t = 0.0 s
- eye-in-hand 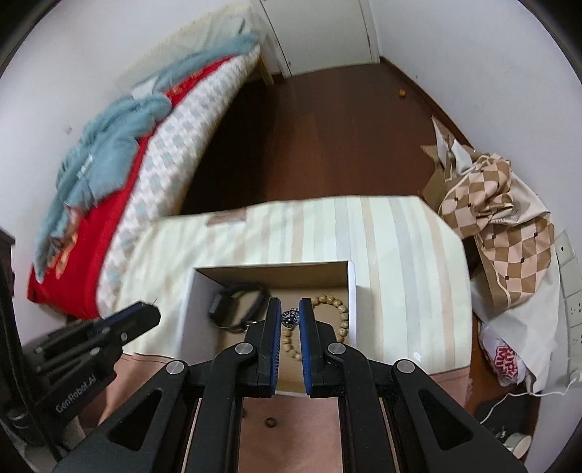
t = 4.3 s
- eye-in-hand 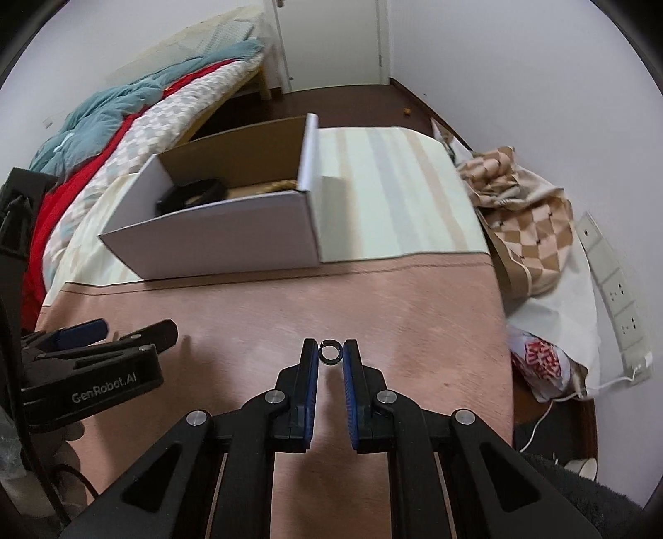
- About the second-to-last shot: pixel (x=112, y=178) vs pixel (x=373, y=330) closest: pixel (x=373, y=330)
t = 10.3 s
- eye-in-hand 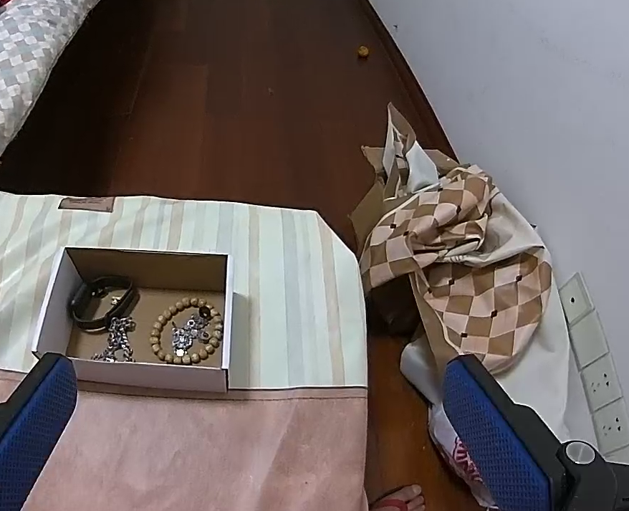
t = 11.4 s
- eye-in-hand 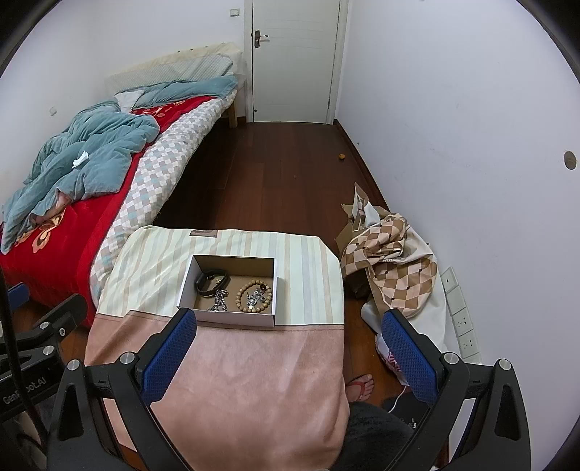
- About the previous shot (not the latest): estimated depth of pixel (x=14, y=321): 399 millimetres
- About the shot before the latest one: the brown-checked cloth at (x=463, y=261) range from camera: 809 millimetres
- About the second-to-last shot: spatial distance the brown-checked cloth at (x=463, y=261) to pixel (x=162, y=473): 644 millimetres
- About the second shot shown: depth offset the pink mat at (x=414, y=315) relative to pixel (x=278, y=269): -28 millimetres
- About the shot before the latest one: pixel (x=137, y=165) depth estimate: 1159 millimetres
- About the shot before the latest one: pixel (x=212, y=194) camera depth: 1145 millimetres
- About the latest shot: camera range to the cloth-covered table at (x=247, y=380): 351 millimetres
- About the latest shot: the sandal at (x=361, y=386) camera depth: 660 millimetres
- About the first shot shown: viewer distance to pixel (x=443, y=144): 538 millimetres
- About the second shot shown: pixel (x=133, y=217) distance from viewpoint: 182 millimetres
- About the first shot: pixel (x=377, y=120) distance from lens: 1029 millimetres
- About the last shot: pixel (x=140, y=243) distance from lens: 522 millimetres
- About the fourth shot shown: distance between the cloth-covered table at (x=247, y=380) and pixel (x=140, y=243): 452 millimetres
